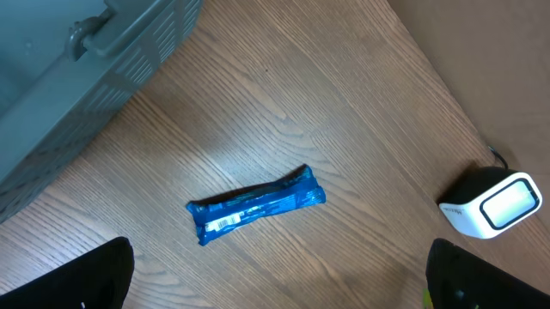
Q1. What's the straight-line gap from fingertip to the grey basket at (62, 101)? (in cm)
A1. 15.6 cm

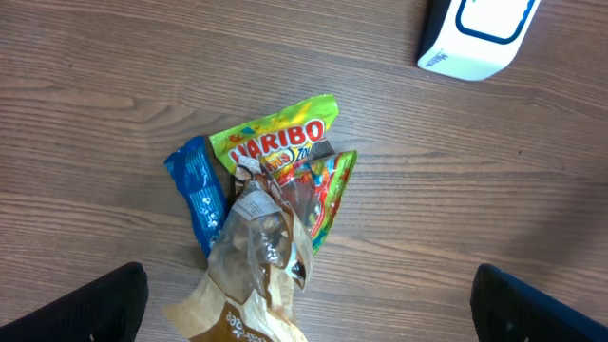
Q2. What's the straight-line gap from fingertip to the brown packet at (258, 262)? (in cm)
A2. 17.3 cm

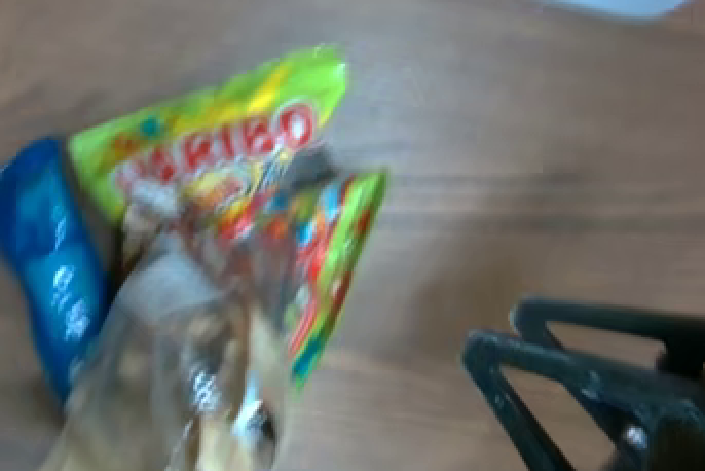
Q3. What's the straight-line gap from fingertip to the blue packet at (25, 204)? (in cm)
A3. 24.1 cm

